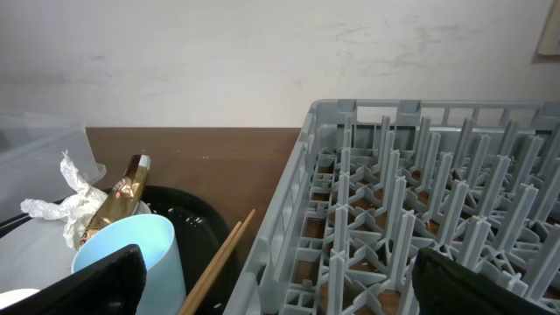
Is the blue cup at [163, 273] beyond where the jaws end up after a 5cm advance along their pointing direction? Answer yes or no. Yes
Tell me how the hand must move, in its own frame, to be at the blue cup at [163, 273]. 3.5in to the left, 4.0in down, 3.5in forward
